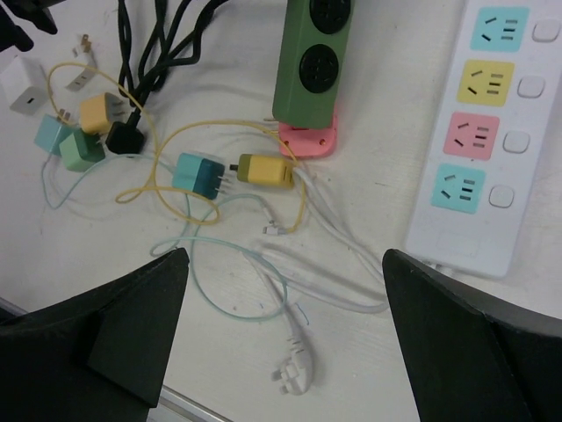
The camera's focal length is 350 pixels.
If the teal USB plug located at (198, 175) and the green power strip located at (317, 24) got mixed up and traded places, where would the green power strip located at (317, 24) sit relative to the teal USB plug afterward, right or left?
left
Suppose the picture is reflected across a vertical line. Would the teal USB plug then sit to the left or right of the white power strip located at (506, 68)?
right
After a horizontal flip of the picture, which one should I tell a viewer is the rightmost, the green power strip located at (317, 24) or the white power strip located at (506, 68)?
the green power strip
